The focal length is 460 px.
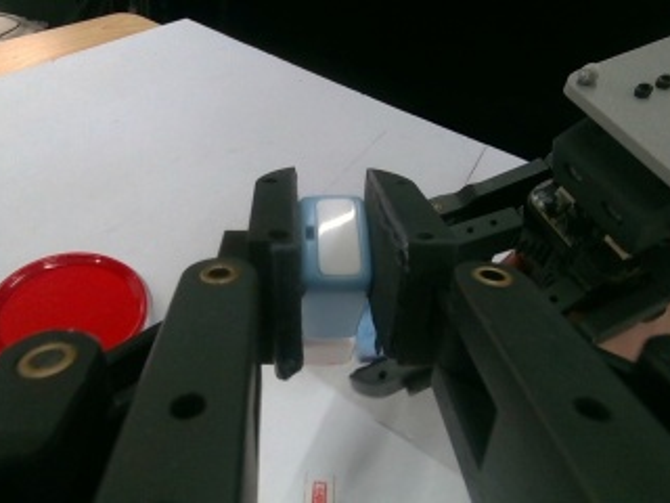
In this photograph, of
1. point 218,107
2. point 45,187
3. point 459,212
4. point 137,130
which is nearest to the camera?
point 459,212

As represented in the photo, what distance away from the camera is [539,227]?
18.7cm

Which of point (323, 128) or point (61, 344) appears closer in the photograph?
point (61, 344)

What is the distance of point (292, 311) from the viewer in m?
0.09

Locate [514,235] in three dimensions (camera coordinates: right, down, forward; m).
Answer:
(0.073, -0.006, 0.192)

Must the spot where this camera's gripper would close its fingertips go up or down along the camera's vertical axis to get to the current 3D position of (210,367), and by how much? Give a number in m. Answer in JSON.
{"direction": "down", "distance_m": 0.020}

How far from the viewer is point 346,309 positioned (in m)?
0.11

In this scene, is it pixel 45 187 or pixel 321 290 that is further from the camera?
pixel 45 187

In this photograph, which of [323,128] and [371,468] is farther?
[323,128]

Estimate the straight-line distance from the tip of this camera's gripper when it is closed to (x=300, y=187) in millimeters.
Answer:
253

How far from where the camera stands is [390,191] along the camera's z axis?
103mm

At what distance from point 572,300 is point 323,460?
0.13m

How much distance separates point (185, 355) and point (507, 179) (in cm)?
16.9

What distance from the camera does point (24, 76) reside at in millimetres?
370

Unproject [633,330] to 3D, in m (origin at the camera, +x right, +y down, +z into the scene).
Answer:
(0.120, 0.032, 0.193)

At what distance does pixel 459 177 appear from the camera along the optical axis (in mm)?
422

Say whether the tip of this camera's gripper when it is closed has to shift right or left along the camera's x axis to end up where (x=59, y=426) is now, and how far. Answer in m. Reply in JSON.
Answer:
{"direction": "left", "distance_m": 0.027}

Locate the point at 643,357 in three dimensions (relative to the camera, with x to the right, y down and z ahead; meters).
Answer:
(0.043, 0.015, 0.066)

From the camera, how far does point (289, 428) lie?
0.708 feet

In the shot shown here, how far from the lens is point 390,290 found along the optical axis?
9.2 cm

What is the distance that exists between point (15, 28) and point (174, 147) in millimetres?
1926

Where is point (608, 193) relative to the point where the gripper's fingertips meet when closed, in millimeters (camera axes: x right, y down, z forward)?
(90, -14, 43)

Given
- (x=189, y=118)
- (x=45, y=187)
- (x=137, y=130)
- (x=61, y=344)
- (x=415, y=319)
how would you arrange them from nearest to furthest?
(x=61, y=344), (x=415, y=319), (x=45, y=187), (x=137, y=130), (x=189, y=118)

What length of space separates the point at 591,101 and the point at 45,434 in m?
0.16

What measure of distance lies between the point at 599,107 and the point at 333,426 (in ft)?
0.56

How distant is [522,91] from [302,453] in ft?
2.33

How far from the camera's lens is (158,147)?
34.7 centimetres
